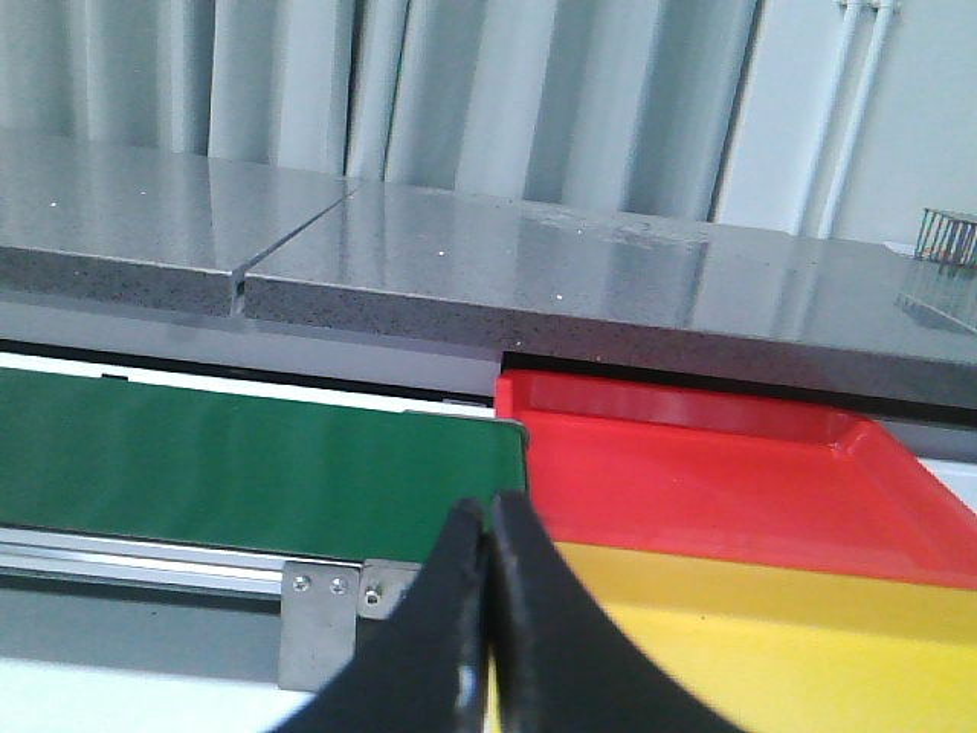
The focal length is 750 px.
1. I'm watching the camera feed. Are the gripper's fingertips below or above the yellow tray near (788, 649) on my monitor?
above
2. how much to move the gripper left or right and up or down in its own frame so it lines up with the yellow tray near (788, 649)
right 6.2 inches and down 8.7 inches
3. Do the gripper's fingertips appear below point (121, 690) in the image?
no
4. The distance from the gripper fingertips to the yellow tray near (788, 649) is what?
13.9 inches
